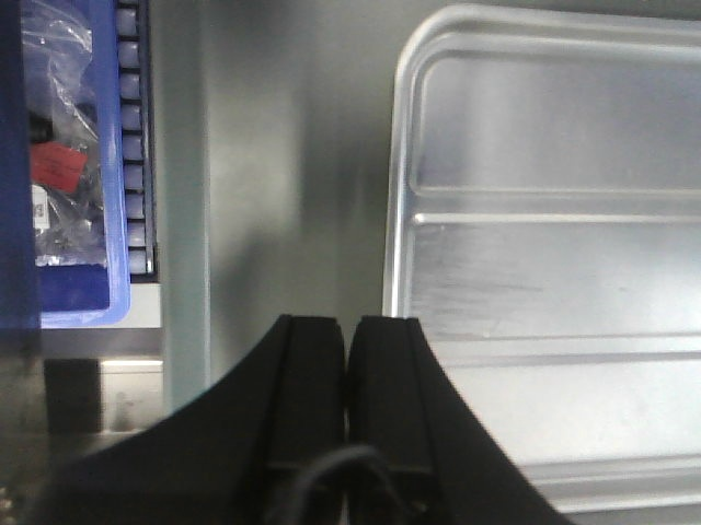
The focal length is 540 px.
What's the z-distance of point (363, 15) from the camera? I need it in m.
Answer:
0.148m.
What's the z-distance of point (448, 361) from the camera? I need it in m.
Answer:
0.166m.
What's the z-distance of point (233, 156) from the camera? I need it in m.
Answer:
0.151m.
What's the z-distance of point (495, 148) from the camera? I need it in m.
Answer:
0.153m.
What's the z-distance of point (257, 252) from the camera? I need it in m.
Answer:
0.157m.
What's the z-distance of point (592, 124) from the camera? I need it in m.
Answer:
0.154m.
